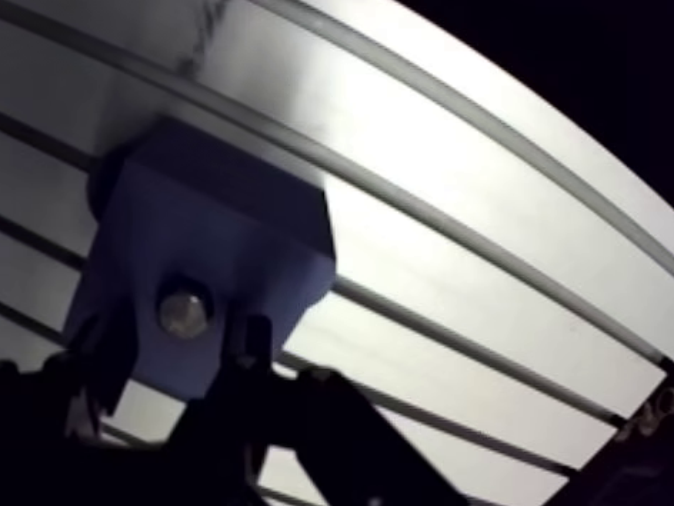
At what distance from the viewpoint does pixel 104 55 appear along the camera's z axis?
8.30 inches

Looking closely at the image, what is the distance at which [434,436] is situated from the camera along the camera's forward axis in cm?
30.6

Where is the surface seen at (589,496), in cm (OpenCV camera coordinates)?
(99.8, 92.2, 180.5)

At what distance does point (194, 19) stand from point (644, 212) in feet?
0.772

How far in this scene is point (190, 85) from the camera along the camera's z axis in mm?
220

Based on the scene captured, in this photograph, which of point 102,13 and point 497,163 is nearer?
point 102,13

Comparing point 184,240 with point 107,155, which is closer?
point 184,240

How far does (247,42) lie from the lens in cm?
20.9

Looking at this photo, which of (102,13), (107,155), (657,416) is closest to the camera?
(102,13)

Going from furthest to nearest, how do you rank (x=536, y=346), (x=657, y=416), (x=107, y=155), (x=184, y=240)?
(x=657, y=416)
(x=536, y=346)
(x=107, y=155)
(x=184, y=240)

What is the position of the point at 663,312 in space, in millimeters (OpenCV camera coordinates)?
(194, 33, 281)

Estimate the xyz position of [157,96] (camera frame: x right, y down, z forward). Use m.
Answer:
(-0.074, -0.066, 0.215)

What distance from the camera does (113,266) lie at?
170mm

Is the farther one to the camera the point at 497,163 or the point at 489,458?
the point at 489,458

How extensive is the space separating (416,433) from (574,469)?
138mm

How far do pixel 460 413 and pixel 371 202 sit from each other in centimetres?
13.8

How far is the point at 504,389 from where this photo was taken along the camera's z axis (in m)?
0.294

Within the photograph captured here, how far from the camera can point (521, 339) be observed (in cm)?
27.9

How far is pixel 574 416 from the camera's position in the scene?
12.17 inches

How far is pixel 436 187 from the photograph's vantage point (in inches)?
9.49

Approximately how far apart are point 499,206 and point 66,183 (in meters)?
0.200

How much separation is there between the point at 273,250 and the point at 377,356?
12.4cm

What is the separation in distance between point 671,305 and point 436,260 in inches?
6.17
